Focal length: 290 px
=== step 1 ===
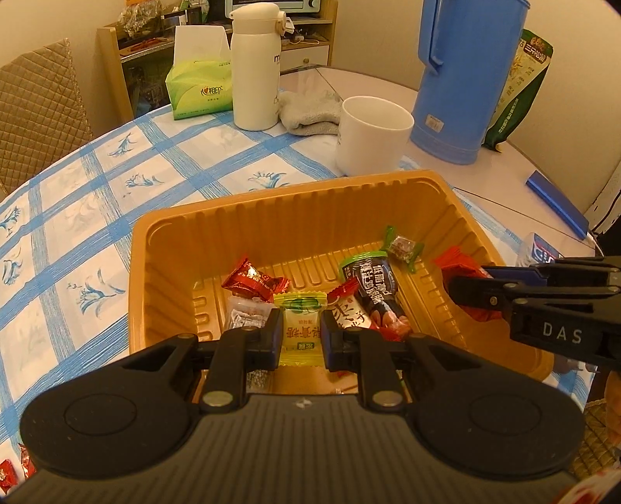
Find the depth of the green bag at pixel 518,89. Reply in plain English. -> 33.5 centimeters, roughly.
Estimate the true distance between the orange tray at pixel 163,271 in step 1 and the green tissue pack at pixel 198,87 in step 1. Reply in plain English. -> The distance is about 33.2 centimeters.
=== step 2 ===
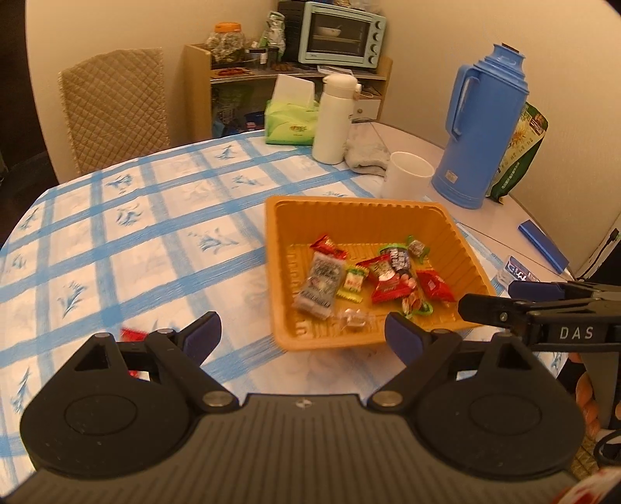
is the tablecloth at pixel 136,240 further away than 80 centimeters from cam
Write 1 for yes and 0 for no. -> 0
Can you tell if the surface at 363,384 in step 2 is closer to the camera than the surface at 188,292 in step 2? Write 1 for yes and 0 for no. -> 1
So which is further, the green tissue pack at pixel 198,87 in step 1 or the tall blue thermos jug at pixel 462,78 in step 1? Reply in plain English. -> The more distant is the green tissue pack.
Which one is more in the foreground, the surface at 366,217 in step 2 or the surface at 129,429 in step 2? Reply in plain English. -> The surface at 129,429 in step 2 is closer.
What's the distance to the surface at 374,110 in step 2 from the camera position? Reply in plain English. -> 135.7 centimeters.
